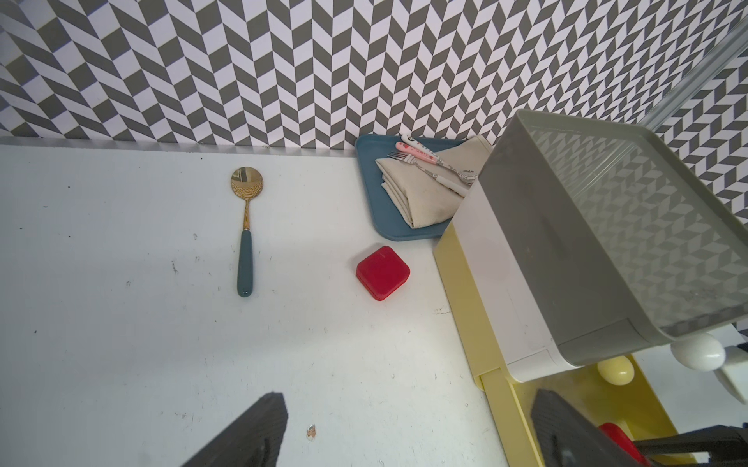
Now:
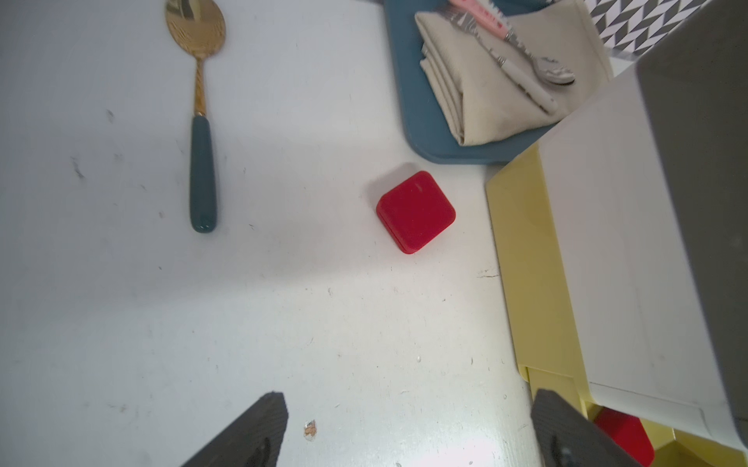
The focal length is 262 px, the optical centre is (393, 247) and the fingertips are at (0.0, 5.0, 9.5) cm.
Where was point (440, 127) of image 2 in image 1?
[398, 219]
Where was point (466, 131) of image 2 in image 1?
[413, 219]
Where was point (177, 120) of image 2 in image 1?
[232, 235]
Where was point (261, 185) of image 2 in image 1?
[280, 265]
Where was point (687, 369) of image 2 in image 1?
[535, 326]
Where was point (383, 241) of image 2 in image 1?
[362, 294]
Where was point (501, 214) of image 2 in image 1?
[444, 268]
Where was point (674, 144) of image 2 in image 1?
[499, 205]
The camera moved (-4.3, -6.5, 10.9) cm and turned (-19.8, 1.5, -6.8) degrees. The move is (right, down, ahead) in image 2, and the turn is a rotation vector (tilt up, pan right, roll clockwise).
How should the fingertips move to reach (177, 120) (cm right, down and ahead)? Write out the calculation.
In image 1: (232, 235)
Lens distortion: small
Corrected for the turn = (232, 235) rotated by (19.8, -1.5, 6.8) degrees = (215, 115)
Disparity in x = 215 - 177 = 38 px
Pixels from centre = 215 - 393 = -178 px
Depth = (focal length * move right - pixels from centre * move ahead) / disparity = (262 * (-4.3) - (-178) * 10.9) / 38 = (-1126.6 - (-1940.2)) / 38 = 813.6 / 38 = 21.4 cm
Right of the camera ~ -17.8 cm
Down from the camera ~ -9.7 cm
From the fingertips = (right, down, depth) - fingertips = (-17.8, -9.7, 21.4) - (0.0, 5.0, 9.5) = (-17.8, -14.7, 11.9) cm
Between the fingers? no
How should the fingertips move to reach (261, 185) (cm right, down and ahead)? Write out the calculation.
In image 1: (280, 265)
Lens distortion: small, but non-square pixels can throw off triangulation
Estimated depth ~ 22.5 cm
Right of the camera ~ -11.5 cm
Down from the camera ~ -5.1 cm
From the fingertips = (right, down, depth) - fingertips = (-11.5, -5.1, 22.5) - (0.0, 5.0, 9.5) = (-11.5, -10.1, 13.0) cm
Between the fingers? no
